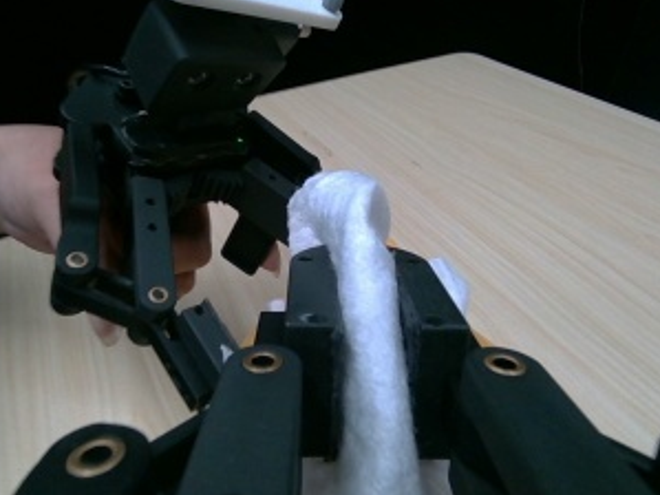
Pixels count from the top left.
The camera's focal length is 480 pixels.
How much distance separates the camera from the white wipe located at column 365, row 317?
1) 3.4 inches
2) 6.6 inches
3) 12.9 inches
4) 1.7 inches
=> 1)
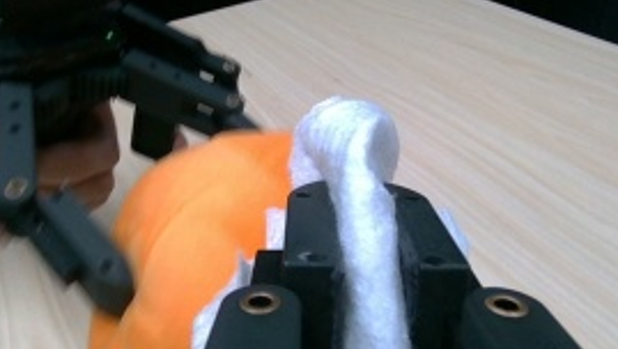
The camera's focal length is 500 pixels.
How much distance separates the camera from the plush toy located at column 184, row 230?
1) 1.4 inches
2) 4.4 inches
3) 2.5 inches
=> 2)
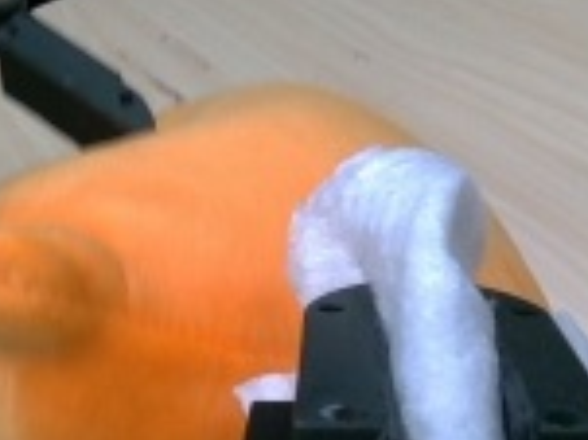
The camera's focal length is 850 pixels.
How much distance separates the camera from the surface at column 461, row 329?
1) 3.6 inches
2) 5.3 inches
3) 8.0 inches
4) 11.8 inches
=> 1)
